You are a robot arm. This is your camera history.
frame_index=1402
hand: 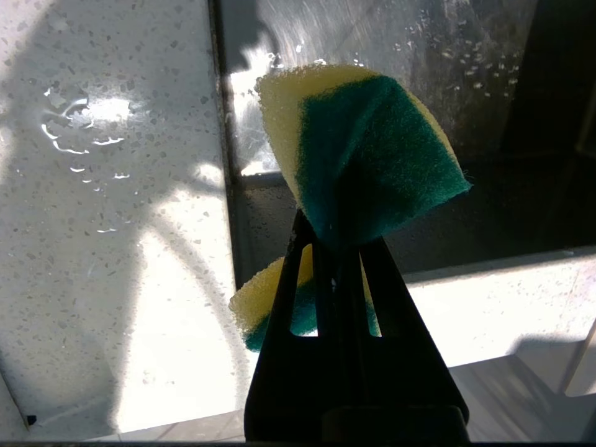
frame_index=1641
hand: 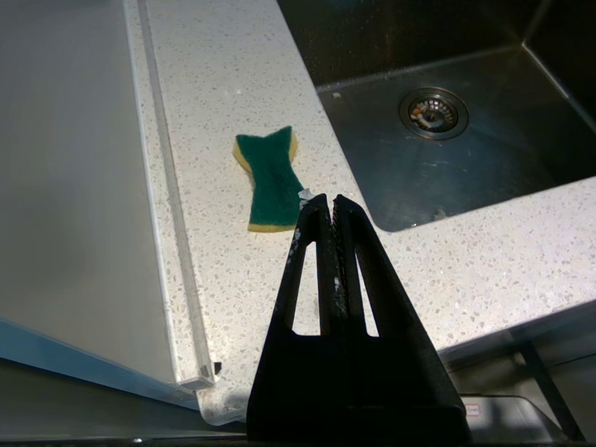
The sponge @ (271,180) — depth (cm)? Close to 35.7 cm.
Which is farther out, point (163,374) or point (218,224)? Point (218,224) is farther.
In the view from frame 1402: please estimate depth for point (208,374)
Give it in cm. Point (208,374) sits about 29.9 cm away.
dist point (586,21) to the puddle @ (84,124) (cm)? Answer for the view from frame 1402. Somewhere around 57.0 cm.
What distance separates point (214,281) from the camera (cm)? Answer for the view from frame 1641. Depth: 32.3 cm.
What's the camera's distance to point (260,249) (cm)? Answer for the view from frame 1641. The camera is 33.5 cm from point (260,249).
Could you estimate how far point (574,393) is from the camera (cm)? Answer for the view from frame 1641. Estimated at 88.1 cm.
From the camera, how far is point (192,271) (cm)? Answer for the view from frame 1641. It's about 32.7 cm away.
